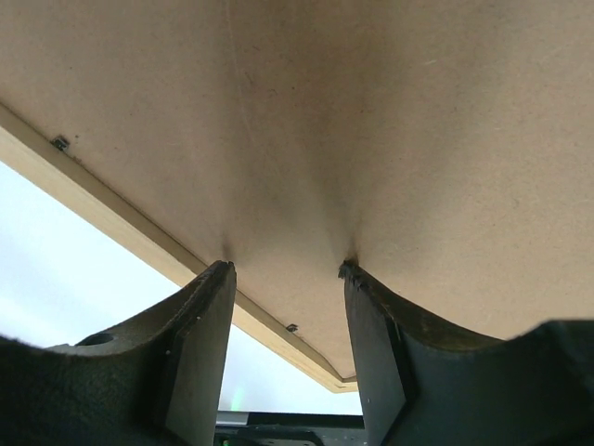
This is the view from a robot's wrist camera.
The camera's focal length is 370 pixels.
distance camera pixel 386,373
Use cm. ~8.7 centimetres.
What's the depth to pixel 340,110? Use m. ~0.095 metres.
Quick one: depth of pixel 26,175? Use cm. ~12.7 centimetres.
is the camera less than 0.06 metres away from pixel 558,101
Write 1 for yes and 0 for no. 0
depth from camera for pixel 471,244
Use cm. ~12.5 centimetres.
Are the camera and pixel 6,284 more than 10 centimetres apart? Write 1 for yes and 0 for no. 1
